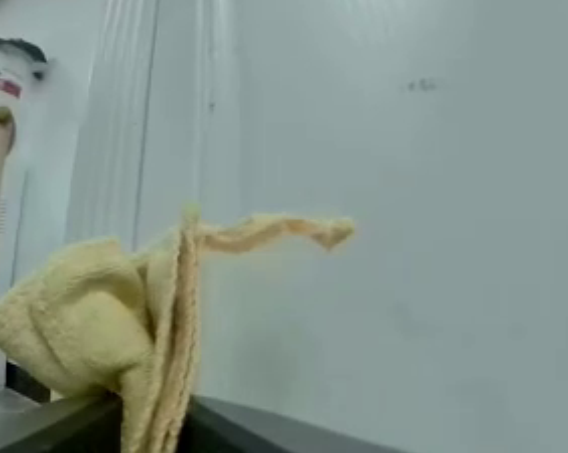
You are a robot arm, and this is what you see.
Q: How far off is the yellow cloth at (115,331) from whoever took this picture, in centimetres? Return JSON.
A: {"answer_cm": 8.3}
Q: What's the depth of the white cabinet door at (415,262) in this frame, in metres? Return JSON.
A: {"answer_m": 0.119}
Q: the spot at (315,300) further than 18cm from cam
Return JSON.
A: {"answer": false}
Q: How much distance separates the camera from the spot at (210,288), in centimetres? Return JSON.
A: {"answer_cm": 12.4}
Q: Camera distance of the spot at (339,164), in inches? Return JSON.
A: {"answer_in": 5.1}
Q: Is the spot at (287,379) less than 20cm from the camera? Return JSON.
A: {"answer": true}
